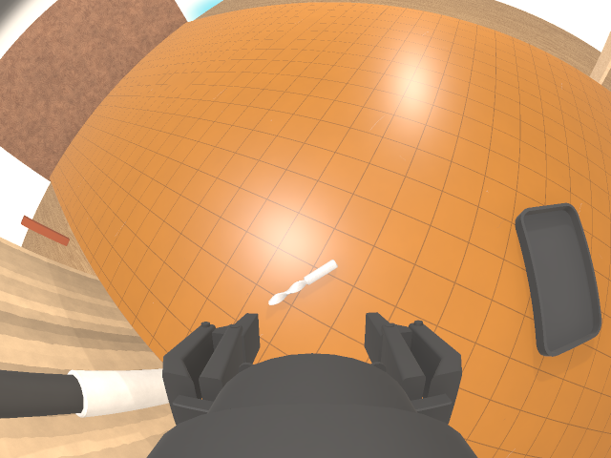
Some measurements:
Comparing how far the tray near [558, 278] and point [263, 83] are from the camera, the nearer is the tray near [558, 278].
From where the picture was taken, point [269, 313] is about 26.3 cm away.
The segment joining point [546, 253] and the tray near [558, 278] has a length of 3.4 cm.
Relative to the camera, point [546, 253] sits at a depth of 20.3 cm.
